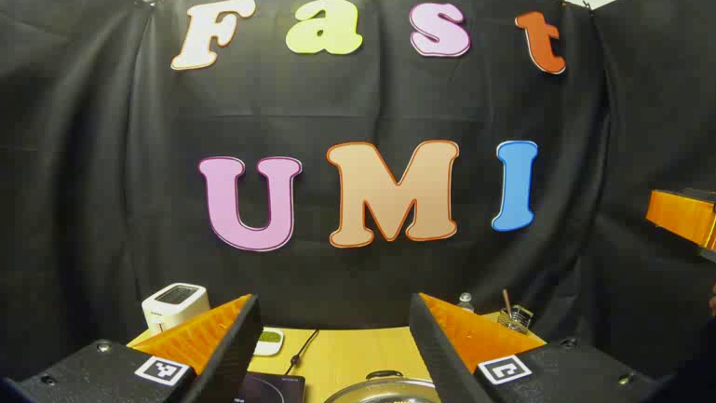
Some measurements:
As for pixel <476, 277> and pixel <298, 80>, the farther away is pixel <476, 277>.
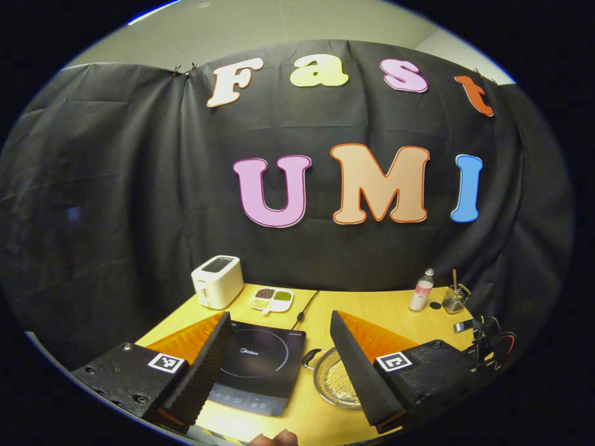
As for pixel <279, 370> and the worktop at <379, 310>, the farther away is the worktop at <379, 310>.
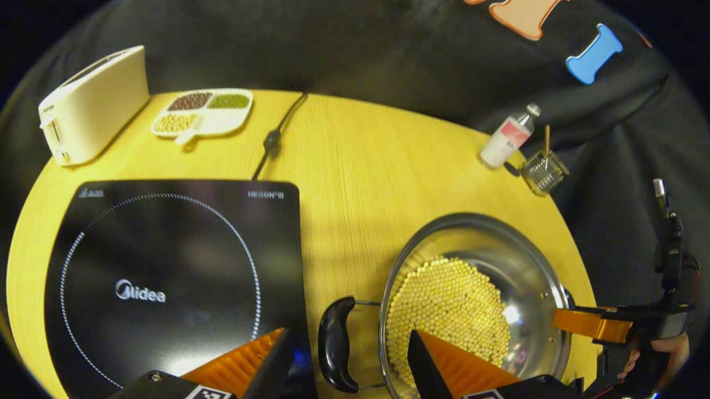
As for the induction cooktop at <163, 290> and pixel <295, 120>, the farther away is pixel <295, 120>.
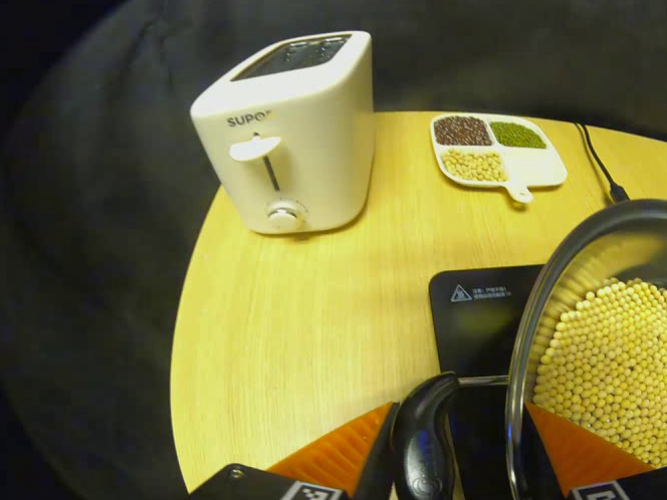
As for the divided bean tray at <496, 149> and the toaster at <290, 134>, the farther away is the divided bean tray.
